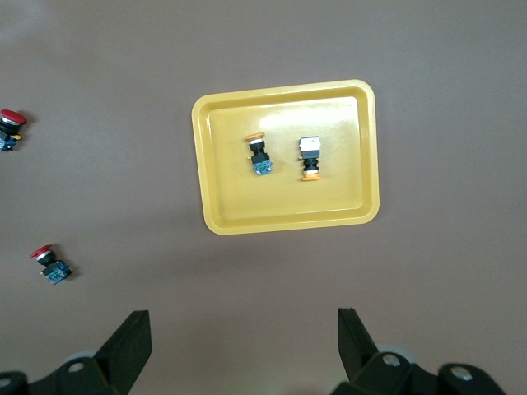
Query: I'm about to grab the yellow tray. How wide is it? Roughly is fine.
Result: 332 millimeters
